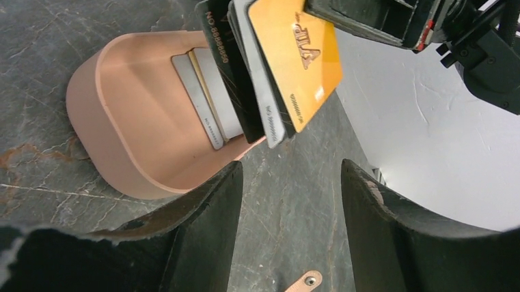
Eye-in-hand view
Question: What's the forward offset of the orange-yellow credit card from the fingertips along the tool axis?
A) 5.1 cm
B) 21.7 cm
C) 10.5 cm
Answer: A) 5.1 cm

Question: What's the left-right separation from the fingertips to the orange-yellow credit card, in cm?
Answer: right by 0.4 cm

